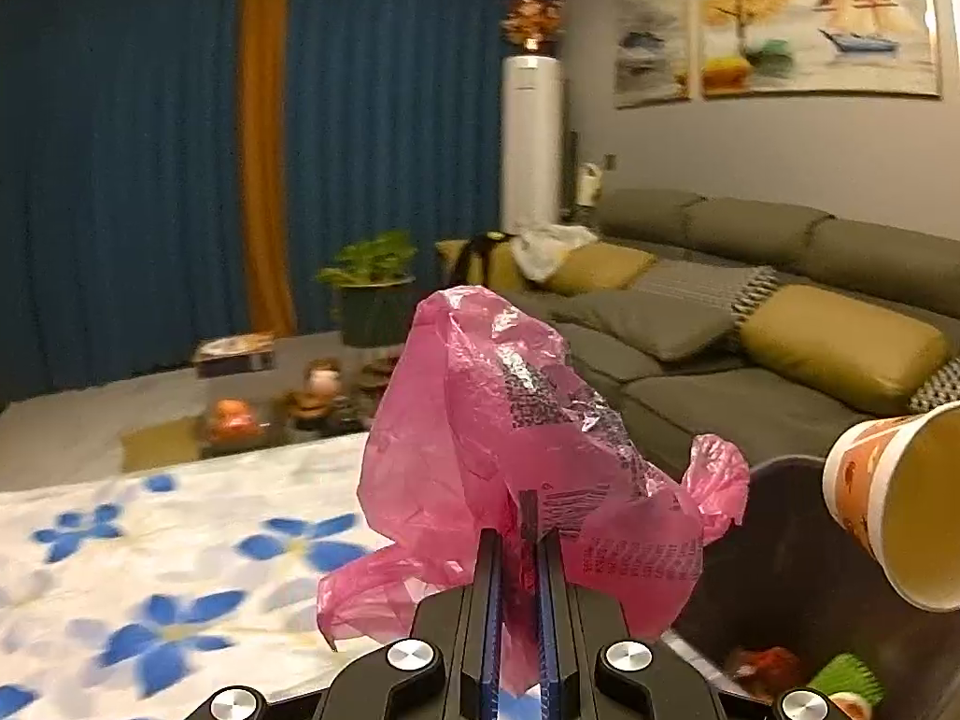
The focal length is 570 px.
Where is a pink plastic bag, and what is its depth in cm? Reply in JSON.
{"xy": [487, 433], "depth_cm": 11.2}
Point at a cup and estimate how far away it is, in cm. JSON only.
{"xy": [907, 484], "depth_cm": 16.0}
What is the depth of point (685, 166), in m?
2.529
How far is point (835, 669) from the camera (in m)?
0.392
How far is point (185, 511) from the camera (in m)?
0.451
